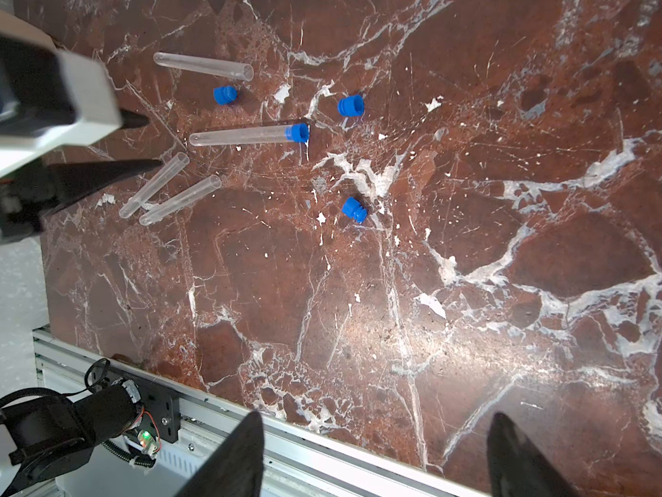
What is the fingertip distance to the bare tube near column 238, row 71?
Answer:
35.0 cm
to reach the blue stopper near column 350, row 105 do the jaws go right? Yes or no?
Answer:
No
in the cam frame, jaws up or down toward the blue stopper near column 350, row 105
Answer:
Up
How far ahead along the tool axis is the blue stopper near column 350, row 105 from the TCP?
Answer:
24.0 cm
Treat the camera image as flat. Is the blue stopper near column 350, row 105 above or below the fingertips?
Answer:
Above
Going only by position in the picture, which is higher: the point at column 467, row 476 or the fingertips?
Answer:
The fingertips
